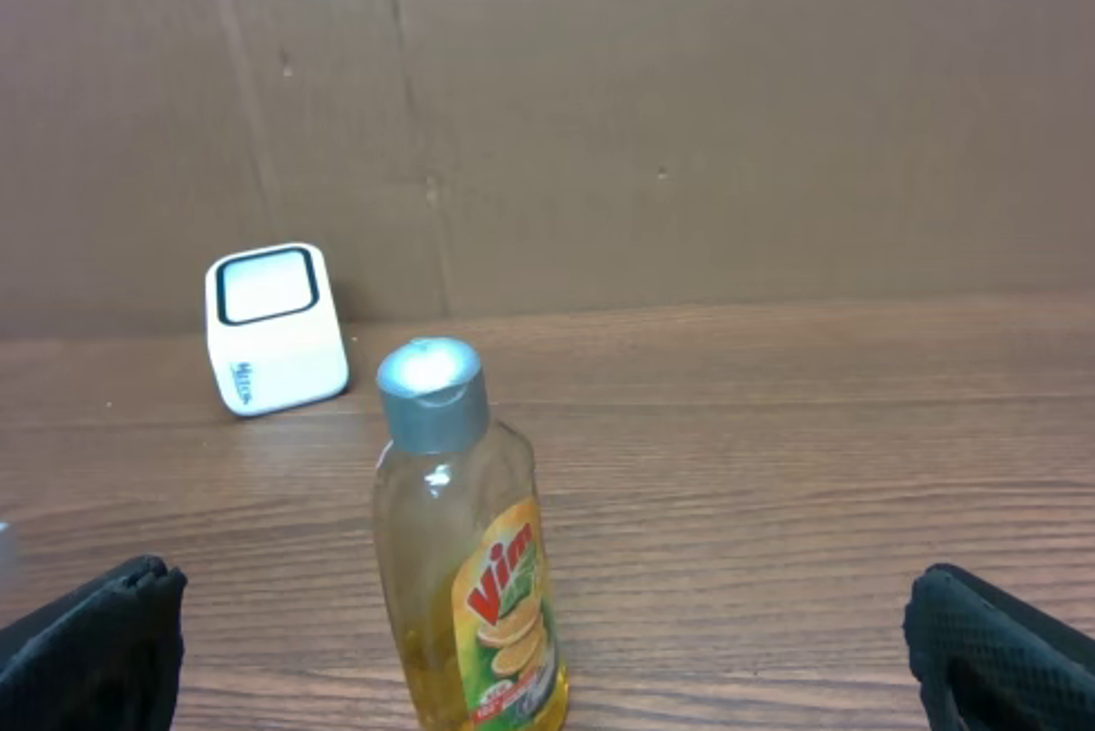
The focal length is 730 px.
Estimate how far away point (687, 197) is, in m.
0.595
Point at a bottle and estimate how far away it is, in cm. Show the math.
Position in the image: (463, 562)
Edge pixels: (379, 554), (540, 529)
Span in pixels = sqrt((540 - 379)**2 + (554 - 529)**2) = 163 px
Physical span ~ 5.1 cm
Distance = focal length * physical span / span in pixels = 730 * 5.1 / 163 = 22.8 cm
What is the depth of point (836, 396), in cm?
47.9
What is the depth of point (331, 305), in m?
0.538
